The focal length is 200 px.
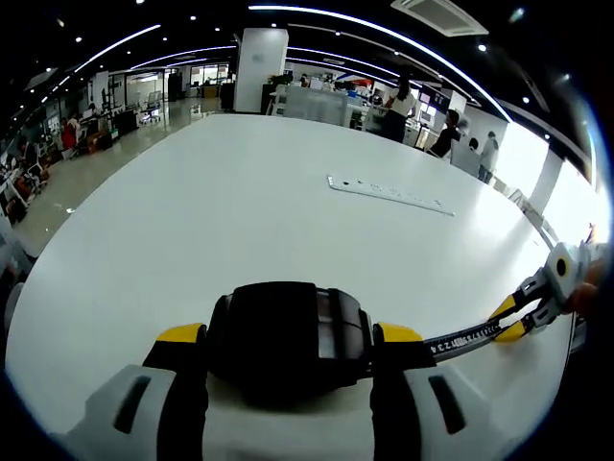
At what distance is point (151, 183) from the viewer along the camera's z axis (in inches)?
10.42

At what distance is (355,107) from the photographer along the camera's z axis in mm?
2872

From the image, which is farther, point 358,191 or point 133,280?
point 358,191

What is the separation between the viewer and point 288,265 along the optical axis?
19.2cm

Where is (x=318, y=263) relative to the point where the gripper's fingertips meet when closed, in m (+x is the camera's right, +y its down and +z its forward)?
(0.016, -0.031, 0.083)

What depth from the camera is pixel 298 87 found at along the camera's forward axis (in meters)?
1.236

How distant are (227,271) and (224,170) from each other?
0.213 m

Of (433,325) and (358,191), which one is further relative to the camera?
(358,191)

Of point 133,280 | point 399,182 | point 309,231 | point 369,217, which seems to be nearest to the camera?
point 133,280

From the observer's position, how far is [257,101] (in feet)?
14.559

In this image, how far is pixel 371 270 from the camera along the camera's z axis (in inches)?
7.95

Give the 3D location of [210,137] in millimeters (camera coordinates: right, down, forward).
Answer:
(-235, -263, 461)

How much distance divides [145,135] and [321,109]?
351.9 centimetres

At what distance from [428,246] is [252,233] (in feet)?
0.790

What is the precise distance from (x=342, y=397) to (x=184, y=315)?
0.444 feet

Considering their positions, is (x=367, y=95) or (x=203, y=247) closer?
(x=203, y=247)

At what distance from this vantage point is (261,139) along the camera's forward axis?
0.473m

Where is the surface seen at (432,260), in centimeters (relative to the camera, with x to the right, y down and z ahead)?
(18.0, 3.3, 22.8)

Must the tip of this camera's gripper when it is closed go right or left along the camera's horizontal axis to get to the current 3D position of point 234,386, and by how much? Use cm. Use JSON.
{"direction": "left", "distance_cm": 4.7}

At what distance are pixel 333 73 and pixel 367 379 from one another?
6.825m

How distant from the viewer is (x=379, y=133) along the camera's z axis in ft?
8.703

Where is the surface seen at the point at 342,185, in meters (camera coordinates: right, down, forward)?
(0.077, -0.086, 0.335)

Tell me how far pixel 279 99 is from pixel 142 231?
2.943 m

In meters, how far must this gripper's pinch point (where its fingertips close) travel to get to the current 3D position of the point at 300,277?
0.071

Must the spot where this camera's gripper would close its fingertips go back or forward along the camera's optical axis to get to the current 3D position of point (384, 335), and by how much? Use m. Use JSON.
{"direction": "back", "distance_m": 0.030}

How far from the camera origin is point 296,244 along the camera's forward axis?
0.215 metres

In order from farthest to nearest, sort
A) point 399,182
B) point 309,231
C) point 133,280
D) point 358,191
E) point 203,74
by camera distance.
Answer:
point 203,74 → point 399,182 → point 358,191 → point 309,231 → point 133,280
